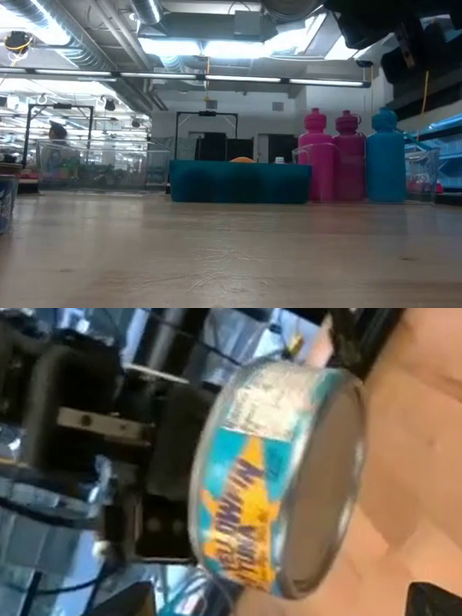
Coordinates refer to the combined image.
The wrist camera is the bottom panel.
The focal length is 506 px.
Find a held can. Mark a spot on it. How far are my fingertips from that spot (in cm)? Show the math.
Where the fingertips would meet: pixel (276, 606), depth ≈ 11.0 cm
Held can: pixel (280, 475), depth ≈ 14.5 cm
Ahead = object depth - fingertip depth = 14.5 - 11.0 = 3.5 cm
Right of the fingertips ≈ 0.4 cm
Down from the fingertips ≈ -3.1 cm
Total distance = √(ahead² + right² + down²) = √(3.5² + 0.4² + (-3.1)²) = 4.7 cm
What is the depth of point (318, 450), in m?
0.15
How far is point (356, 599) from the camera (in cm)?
49.8
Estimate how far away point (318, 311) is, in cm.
121.2
